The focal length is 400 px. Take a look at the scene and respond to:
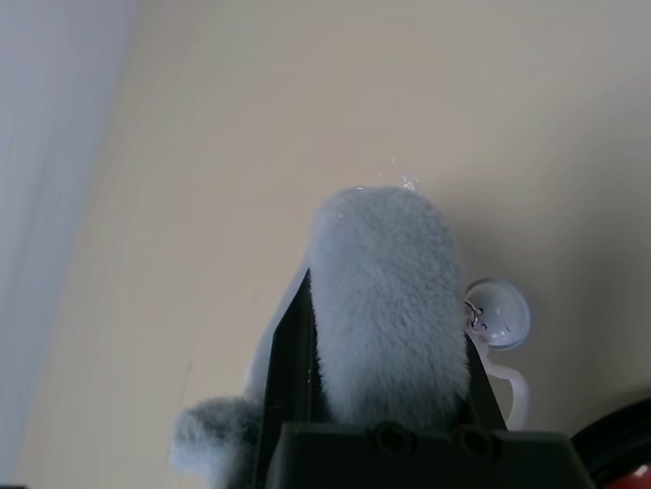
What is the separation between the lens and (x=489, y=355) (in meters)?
0.17

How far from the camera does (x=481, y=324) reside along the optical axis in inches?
6.74

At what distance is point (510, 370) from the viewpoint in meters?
0.16
